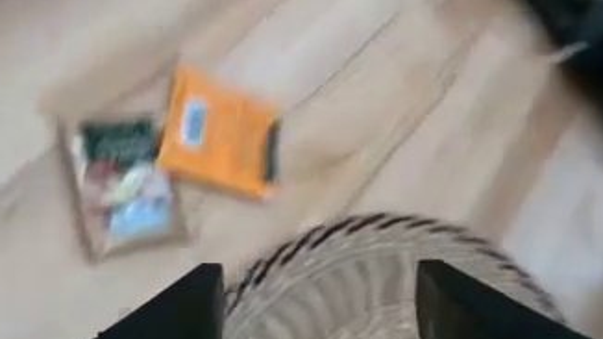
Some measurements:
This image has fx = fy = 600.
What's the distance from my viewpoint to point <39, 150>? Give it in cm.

It's 31.2 cm away.

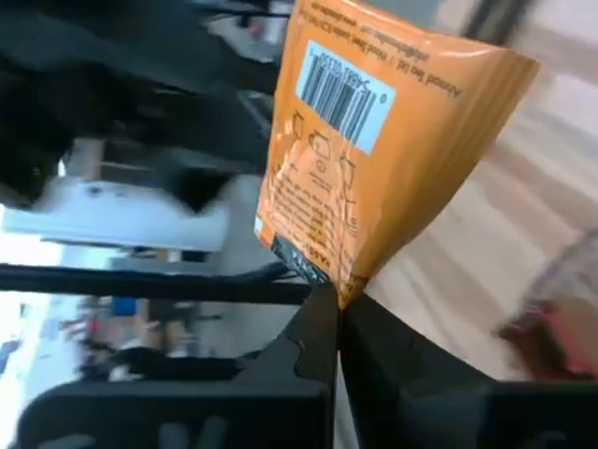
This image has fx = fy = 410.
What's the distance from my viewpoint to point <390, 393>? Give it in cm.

It's 6.2 cm away.

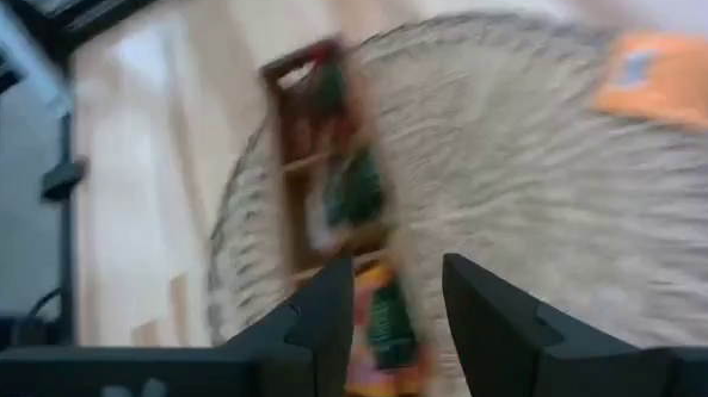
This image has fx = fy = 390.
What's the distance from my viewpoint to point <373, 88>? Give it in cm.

It's 33.2 cm away.

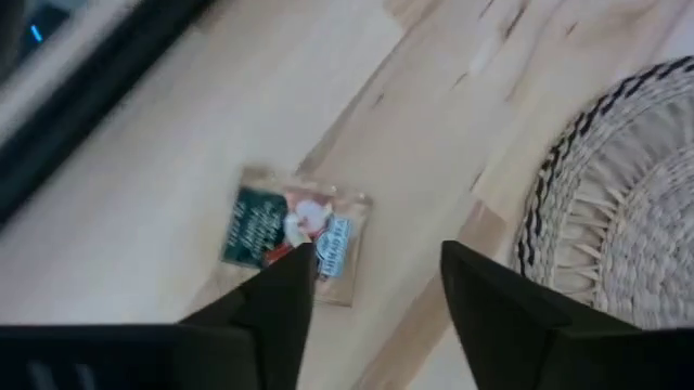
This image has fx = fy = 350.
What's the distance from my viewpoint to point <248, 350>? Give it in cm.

It's 5.4 cm away.

